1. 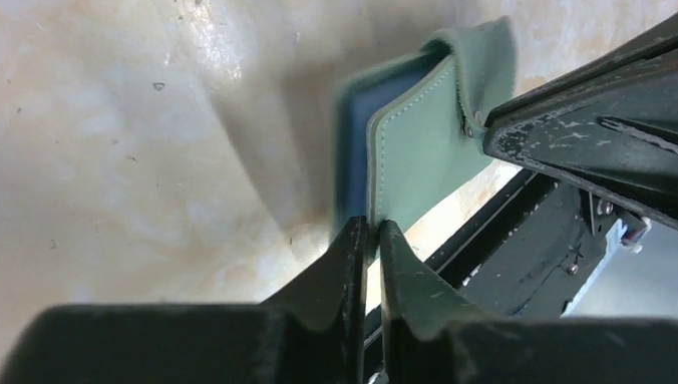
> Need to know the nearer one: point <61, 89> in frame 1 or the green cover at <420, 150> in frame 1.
point <61, 89> in frame 1
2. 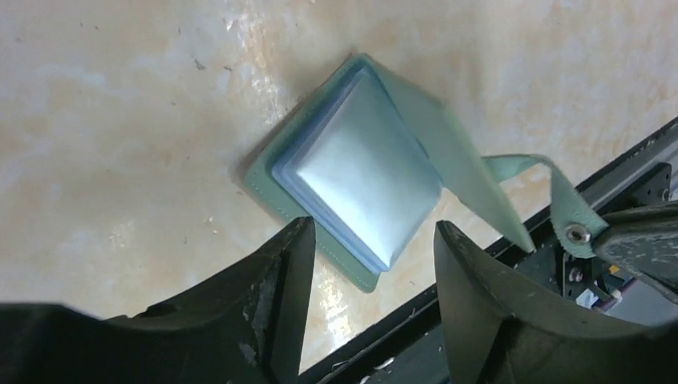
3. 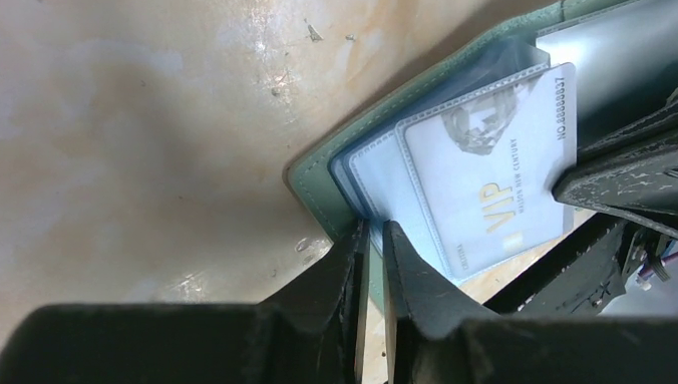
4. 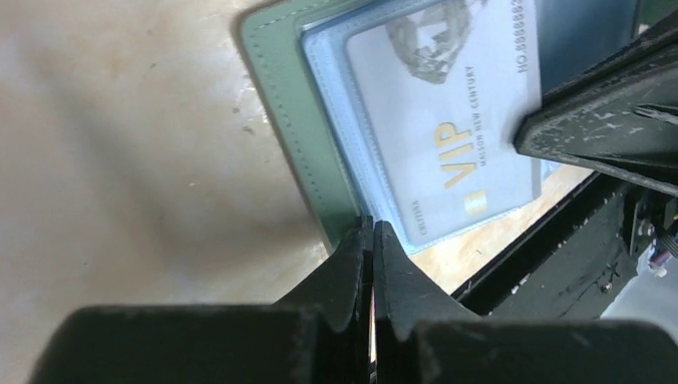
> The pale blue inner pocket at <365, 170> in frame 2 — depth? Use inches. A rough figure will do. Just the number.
8
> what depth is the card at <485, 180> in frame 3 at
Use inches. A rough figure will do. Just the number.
6
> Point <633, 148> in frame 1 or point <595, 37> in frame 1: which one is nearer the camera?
point <633, 148> in frame 1
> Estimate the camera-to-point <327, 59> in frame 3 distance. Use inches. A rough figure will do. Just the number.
5
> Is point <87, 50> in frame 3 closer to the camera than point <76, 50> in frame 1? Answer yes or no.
yes
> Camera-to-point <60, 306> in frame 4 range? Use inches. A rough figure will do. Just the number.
4
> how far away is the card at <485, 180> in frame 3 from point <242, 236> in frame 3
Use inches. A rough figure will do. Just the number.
3
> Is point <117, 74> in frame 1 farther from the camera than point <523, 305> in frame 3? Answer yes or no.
no
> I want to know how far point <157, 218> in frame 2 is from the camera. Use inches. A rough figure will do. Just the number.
7
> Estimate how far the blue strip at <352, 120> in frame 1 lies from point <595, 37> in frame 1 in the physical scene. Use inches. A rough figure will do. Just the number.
9
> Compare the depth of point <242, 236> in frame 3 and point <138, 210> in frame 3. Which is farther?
point <242, 236> in frame 3
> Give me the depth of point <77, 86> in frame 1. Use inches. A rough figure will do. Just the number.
5
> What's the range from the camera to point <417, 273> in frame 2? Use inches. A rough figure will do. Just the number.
11
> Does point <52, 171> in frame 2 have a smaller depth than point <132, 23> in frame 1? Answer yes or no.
no
